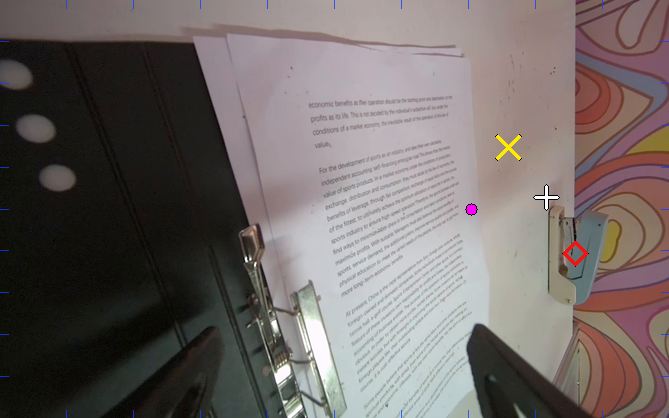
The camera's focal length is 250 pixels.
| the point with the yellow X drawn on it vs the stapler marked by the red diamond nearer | the point with the yellow X drawn on it |
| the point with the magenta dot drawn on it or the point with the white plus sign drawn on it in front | the point with the magenta dot drawn on it |
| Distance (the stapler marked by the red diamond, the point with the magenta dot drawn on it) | 293 millimeters |
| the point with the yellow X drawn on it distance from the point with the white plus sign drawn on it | 170 millimeters |
